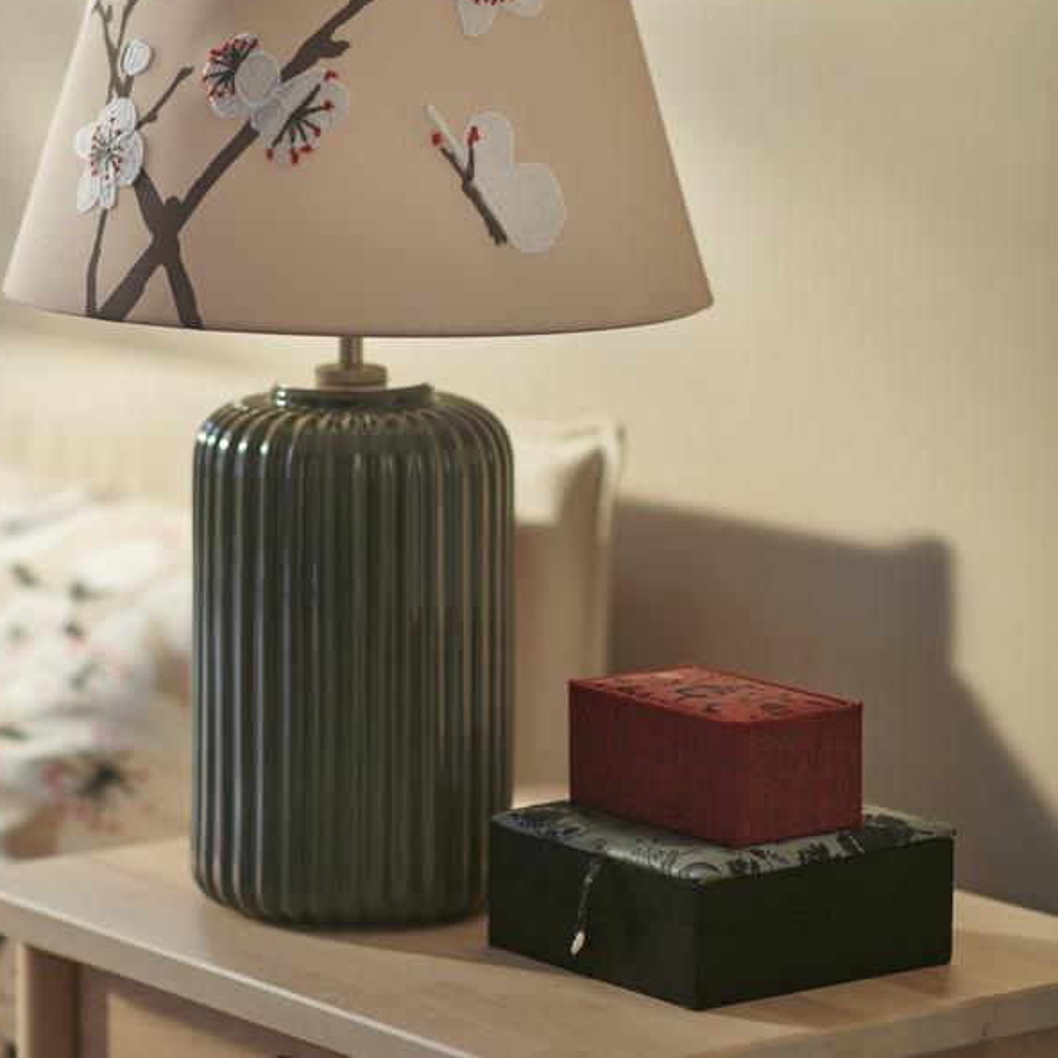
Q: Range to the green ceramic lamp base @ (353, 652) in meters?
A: 1.59
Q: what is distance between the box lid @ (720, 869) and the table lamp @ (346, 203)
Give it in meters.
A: 0.30
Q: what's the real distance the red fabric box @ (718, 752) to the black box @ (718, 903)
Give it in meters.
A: 0.06
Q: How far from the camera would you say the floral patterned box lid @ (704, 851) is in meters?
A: 1.52
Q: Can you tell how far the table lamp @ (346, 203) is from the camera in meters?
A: 1.51
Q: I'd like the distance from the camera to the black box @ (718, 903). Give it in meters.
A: 1.50
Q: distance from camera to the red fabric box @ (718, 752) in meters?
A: 1.52
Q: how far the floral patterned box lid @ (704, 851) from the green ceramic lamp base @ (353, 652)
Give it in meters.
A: 0.17
